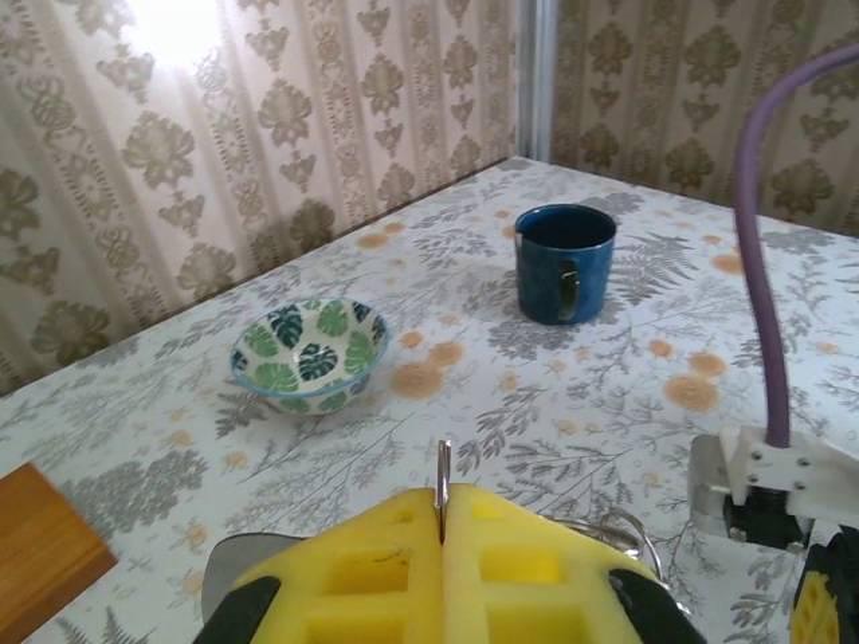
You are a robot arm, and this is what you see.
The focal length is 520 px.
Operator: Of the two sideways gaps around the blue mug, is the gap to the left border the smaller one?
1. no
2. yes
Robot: 1
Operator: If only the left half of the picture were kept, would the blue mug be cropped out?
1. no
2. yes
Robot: 2
